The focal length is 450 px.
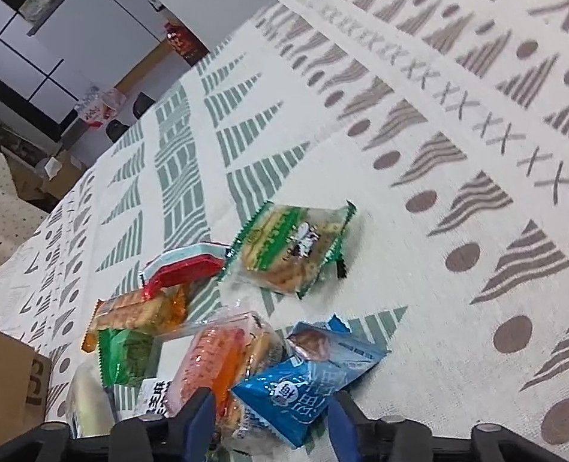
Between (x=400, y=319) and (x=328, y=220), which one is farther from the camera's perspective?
(x=328, y=220)

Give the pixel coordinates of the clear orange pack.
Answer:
[224,370]

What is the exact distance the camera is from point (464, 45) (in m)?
0.281

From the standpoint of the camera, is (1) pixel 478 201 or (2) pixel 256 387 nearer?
(2) pixel 256 387

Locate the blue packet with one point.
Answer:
[299, 388]

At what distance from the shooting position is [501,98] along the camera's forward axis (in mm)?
236

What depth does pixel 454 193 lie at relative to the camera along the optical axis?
0.220 meters

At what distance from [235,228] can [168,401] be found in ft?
0.464

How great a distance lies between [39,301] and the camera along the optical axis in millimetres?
540

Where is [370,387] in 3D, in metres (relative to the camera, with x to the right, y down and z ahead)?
(0.038, 0.068, 0.185)

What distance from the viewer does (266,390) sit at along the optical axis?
0.593 feet

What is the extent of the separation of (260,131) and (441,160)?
18.4cm

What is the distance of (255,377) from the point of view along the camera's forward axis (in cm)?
18.7

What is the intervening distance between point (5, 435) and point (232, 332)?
0.251 meters

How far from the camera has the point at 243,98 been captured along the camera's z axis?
446 millimetres

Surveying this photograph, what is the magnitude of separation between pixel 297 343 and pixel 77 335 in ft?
0.920

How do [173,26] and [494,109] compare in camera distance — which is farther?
[173,26]

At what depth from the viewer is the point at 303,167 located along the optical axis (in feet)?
1.032

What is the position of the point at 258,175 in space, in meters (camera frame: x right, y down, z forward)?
(-0.020, -0.043, 0.341)
